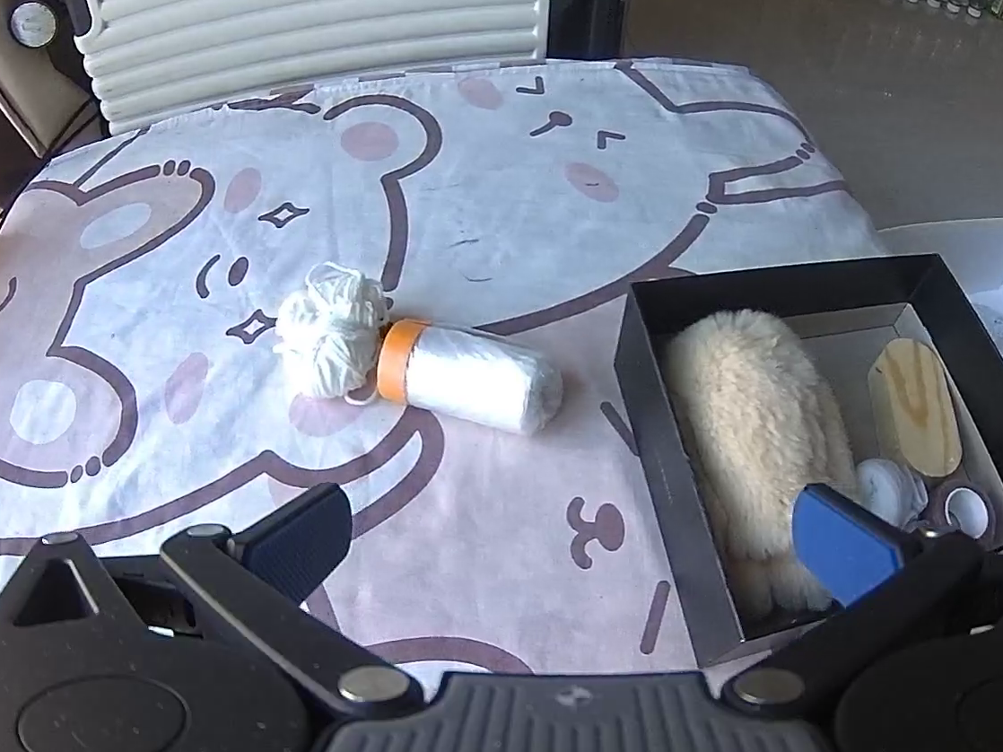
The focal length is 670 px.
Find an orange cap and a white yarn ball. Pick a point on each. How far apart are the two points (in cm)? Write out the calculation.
Orange cap: pixel (398, 361), depth ≈ 32.5 cm
White yarn ball: pixel (327, 330), depth ≈ 33.4 cm
Gap across the image ≈ 4.5 cm
Depth gap = 33.4 − 32.5 = 0.9 cm
Distance = √(gap across the image² + depth gap²) = √(4.5² + 0.9²) = 4.6 cm
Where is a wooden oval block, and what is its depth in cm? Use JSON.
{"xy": [913, 406], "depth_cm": 34.1}
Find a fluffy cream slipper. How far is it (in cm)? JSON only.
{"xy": [752, 406], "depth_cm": 28.0}
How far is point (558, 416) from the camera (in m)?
0.353
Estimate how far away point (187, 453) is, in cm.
32.3
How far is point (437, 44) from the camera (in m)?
0.528
